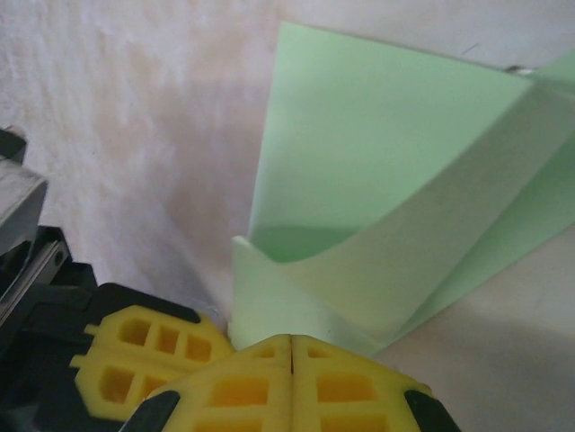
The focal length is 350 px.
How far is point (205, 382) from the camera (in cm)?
6.7
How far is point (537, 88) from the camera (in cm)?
5.9
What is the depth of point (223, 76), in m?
0.116
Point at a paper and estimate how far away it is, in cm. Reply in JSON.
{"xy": [400, 152], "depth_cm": 7.8}
